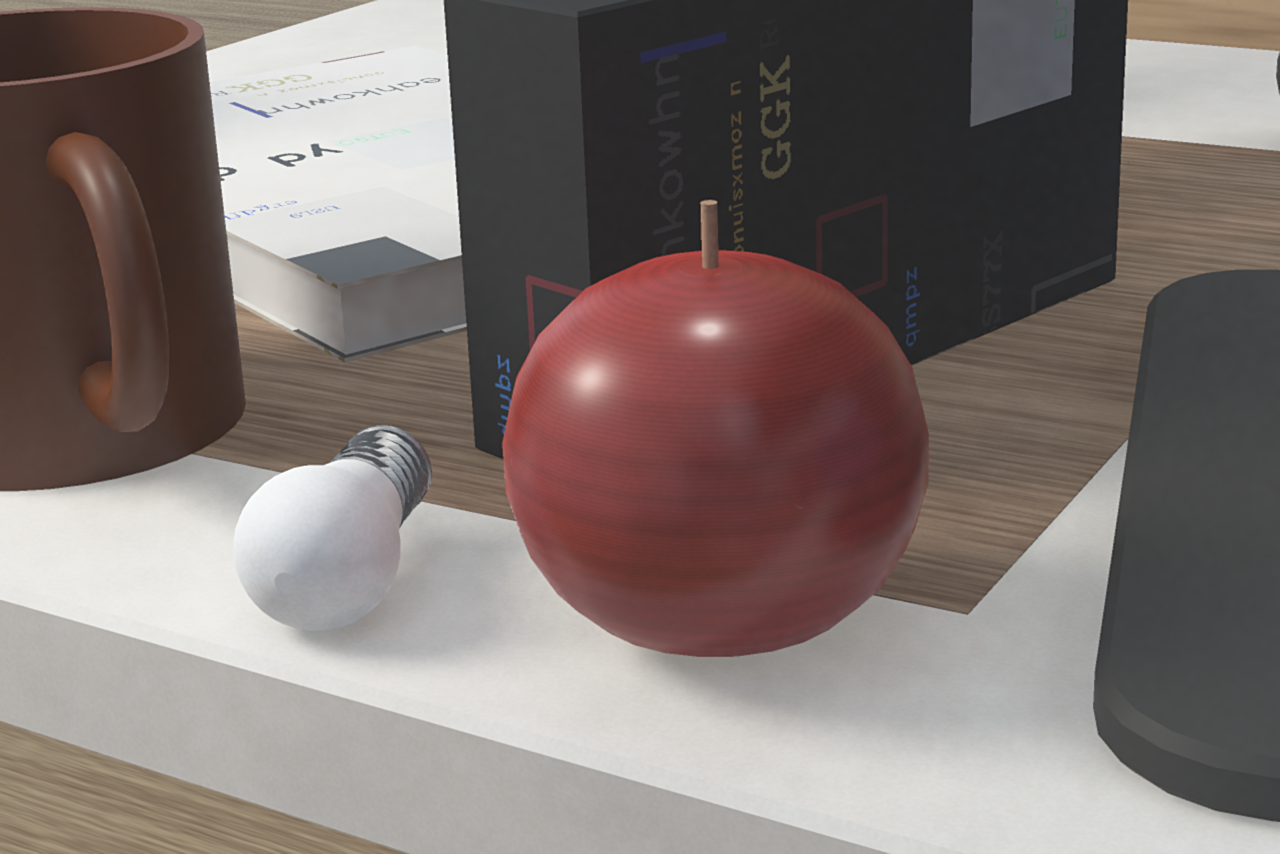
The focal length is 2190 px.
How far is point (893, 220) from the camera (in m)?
0.45
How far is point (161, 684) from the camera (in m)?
0.37
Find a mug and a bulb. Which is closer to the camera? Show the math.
Mug: at (59, 259), depth ≈ 40.8 cm
Bulb: at (331, 531), depth ≈ 34.9 cm
Compare the depths: 34.9 < 40.8
Answer: bulb
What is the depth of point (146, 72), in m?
0.41
